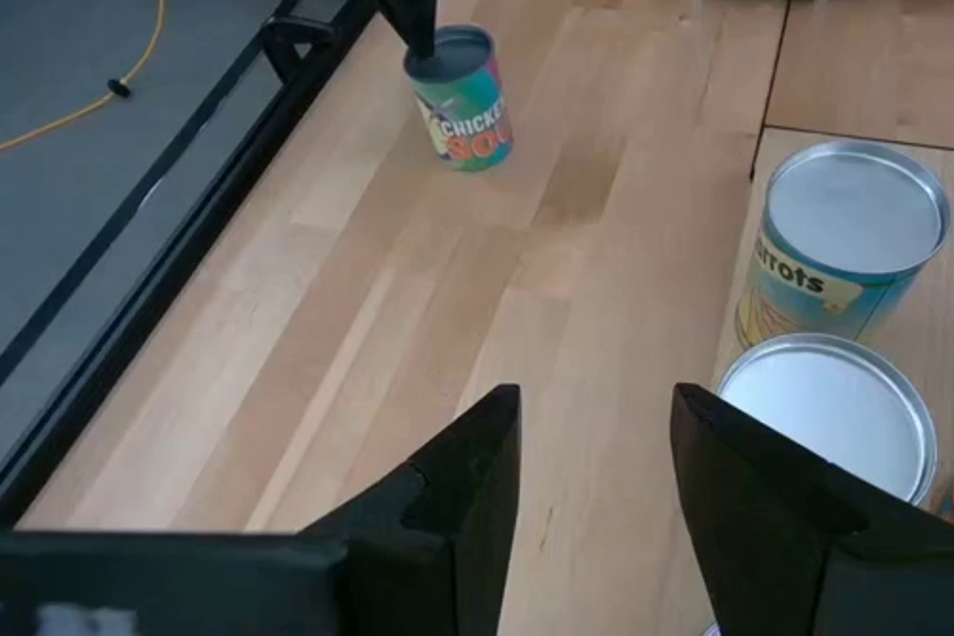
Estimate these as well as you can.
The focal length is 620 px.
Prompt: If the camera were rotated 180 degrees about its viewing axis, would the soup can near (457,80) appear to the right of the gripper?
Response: yes

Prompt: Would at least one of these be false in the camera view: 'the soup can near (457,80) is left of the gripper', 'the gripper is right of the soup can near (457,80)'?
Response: no

